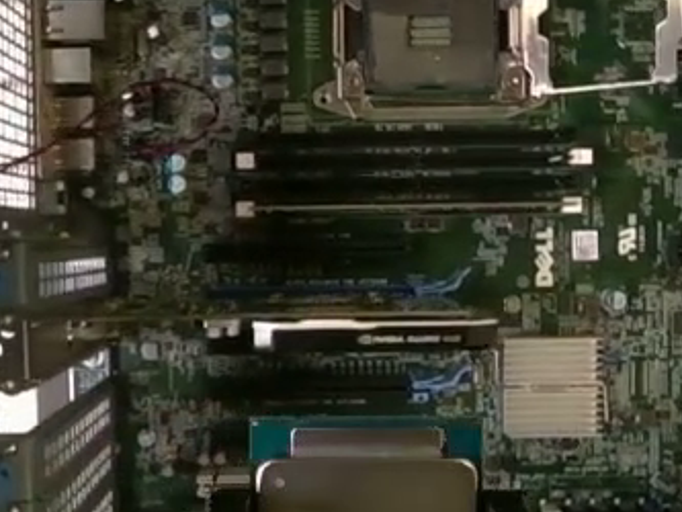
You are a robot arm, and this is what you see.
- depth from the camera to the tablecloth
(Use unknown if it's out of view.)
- unknown
